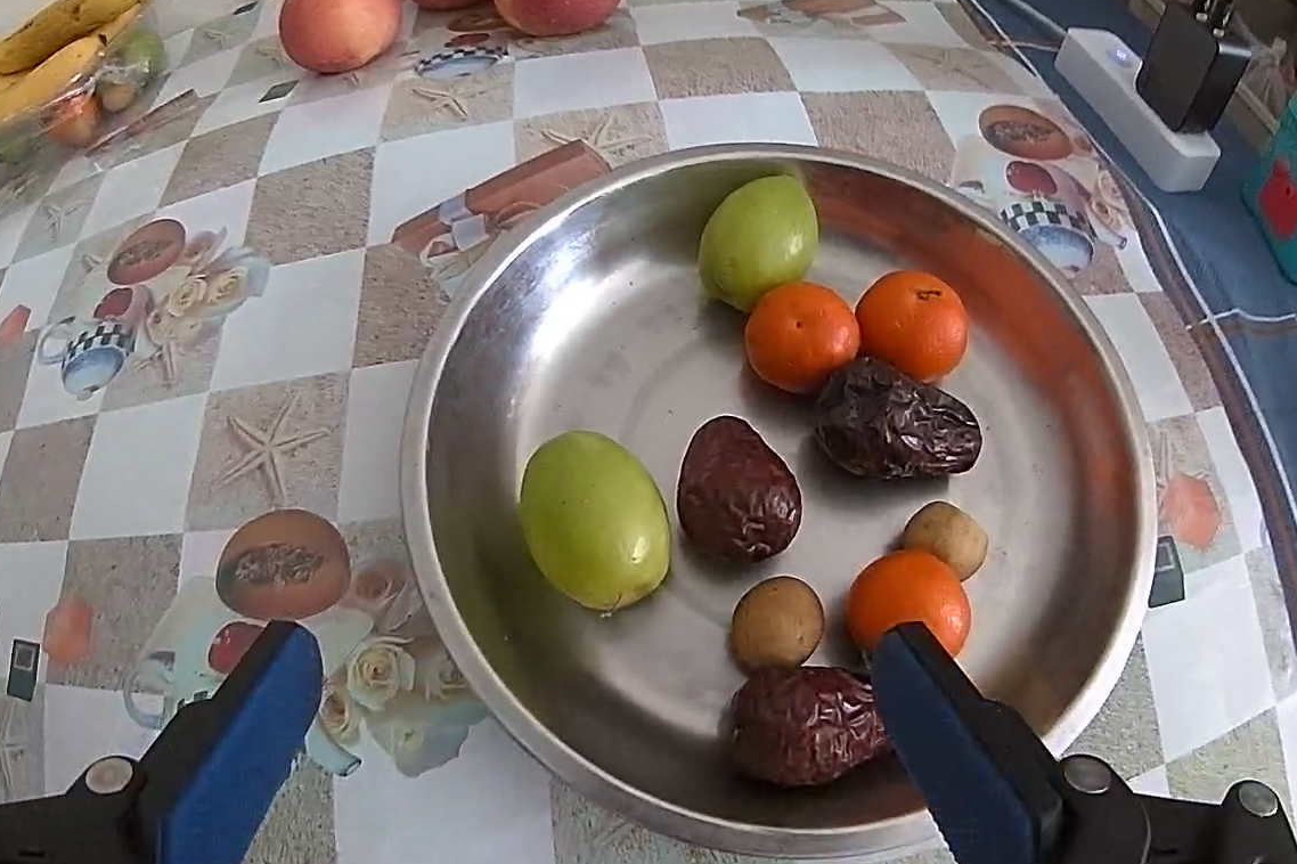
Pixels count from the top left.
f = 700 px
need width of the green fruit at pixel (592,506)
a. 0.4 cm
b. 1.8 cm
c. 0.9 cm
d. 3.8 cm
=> d
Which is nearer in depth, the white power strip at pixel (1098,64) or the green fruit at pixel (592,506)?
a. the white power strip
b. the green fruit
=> b
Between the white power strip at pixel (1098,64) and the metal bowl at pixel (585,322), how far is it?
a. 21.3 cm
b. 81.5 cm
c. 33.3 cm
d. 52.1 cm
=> c
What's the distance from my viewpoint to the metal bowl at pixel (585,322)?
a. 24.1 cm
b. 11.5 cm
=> a
